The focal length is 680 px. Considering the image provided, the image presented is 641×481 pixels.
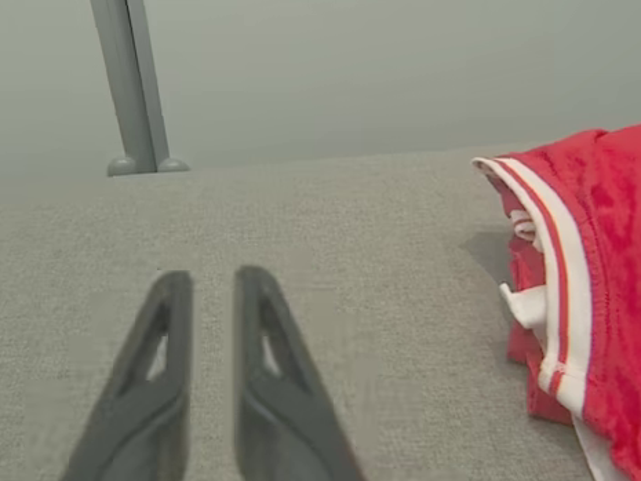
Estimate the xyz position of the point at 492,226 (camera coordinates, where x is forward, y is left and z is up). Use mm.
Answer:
(420, -97, 8)

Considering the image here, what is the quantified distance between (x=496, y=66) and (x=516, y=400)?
0.549 metres

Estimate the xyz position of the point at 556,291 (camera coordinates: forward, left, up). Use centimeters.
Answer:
(29.7, -9.3, -2.1)

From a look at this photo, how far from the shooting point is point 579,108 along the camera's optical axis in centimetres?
80.6

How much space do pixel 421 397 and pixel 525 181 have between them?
118 mm

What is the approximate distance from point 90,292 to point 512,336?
21.5 cm

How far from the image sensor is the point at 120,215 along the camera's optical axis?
1.449 ft

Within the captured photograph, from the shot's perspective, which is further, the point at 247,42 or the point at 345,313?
the point at 247,42

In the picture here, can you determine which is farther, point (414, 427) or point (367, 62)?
point (367, 62)

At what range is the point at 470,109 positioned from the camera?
0.800 meters

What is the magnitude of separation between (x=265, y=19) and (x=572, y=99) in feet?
1.148

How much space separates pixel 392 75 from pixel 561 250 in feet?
1.643

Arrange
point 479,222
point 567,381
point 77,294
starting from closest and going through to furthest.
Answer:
point 567,381 → point 77,294 → point 479,222

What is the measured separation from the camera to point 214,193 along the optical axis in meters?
0.470

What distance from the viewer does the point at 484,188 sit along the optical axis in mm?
468

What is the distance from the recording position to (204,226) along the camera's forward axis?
42.5 centimetres

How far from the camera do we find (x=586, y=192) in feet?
1.071

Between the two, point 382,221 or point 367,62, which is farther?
point 367,62

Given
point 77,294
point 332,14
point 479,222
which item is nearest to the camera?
point 77,294

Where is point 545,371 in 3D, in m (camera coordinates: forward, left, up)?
(0.282, -0.084, -0.050)

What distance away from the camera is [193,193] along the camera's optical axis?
471 mm

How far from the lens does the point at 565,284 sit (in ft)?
0.982

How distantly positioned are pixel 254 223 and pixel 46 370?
16.4 centimetres
